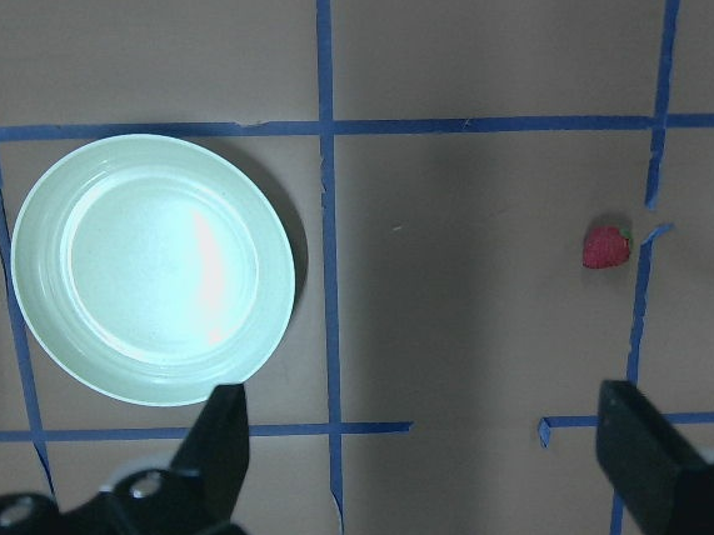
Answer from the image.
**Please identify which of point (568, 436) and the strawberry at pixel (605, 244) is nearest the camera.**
the strawberry at pixel (605, 244)

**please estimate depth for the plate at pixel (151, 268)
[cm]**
~44.1cm

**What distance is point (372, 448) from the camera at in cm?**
~48.4cm

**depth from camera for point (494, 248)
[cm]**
~44.0cm

